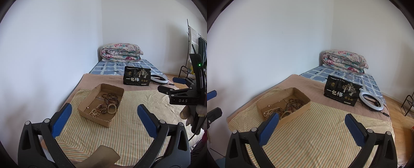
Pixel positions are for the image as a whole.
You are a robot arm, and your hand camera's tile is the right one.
Q1. What distance separates pixel x=292, y=70 from the shallow cardboard box at x=305, y=105 (m)? Leave out the unit.
A1. 0.508

Q2. From this vantage point, how far off is the black printed bag at x=342, y=92 (m)? Leave out the unit.
A2. 0.489

Q3. Which sits further from the lens, the shallow cardboard box at x=305, y=105 or the folded floral quilt at x=345, y=61?
A3. folded floral quilt

Q4. How far does the camera sit from pixel x=293, y=46 (m)? Leave out the unit.
A4. 0.649

Q5. which one is more distant the striped cloth at x=323, y=135 or pixel x=363, y=32
A5. pixel x=363, y=32

Q6. For this photo, is pixel x=292, y=70 or pixel x=341, y=114 closer to the camera?
A6. pixel x=341, y=114

Q7. how far is it pixel x=293, y=46 to pixel x=370, y=76
I need it in m. Leave out the unit.
A7. 1.433

